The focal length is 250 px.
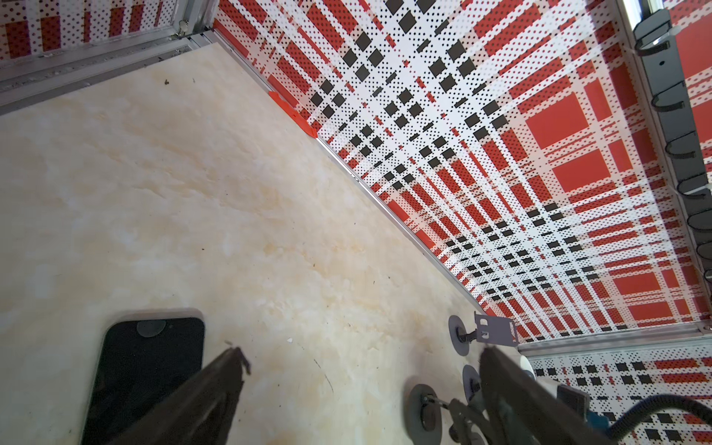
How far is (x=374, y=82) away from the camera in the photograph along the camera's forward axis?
0.456 m

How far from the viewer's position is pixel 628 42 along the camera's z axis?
319 mm

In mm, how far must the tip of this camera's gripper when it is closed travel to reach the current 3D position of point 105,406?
224

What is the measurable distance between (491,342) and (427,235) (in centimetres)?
27.3

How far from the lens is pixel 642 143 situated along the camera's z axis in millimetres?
413

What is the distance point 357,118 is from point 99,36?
38.5 centimetres

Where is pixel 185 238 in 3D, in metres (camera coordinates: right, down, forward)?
(-0.192, 0.019, 0.272)

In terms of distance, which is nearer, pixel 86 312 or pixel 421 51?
pixel 86 312

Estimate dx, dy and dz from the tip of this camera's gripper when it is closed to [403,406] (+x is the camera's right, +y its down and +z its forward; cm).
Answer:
(6.7, 22.4, 30.0)

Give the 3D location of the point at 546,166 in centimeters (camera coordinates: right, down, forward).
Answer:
(35.5, -9.6, 48.2)

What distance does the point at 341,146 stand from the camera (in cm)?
56.2

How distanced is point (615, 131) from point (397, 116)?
0.361 metres

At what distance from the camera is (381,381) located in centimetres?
38.3

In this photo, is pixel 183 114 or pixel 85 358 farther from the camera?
pixel 183 114

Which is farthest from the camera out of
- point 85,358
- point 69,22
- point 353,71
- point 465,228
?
point 465,228

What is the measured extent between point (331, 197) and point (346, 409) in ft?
1.006

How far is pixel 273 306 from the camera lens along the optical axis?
0.312 meters

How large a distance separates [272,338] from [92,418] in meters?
0.146

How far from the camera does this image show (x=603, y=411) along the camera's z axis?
0.667m

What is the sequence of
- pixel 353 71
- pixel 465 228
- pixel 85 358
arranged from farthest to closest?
pixel 465 228, pixel 353 71, pixel 85 358

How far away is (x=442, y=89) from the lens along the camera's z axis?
0.437m

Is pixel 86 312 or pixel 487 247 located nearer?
pixel 86 312

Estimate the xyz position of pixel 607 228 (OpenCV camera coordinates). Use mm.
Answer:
(525, 18, 533)

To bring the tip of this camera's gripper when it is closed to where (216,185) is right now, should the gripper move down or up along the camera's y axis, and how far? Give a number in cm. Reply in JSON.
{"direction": "up", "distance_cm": 9.2}

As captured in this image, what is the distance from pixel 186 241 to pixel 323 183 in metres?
0.243

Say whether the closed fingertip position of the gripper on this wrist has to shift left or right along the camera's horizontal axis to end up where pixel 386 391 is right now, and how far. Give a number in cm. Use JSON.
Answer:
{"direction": "right", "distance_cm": 3.9}

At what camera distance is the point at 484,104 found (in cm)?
43.6
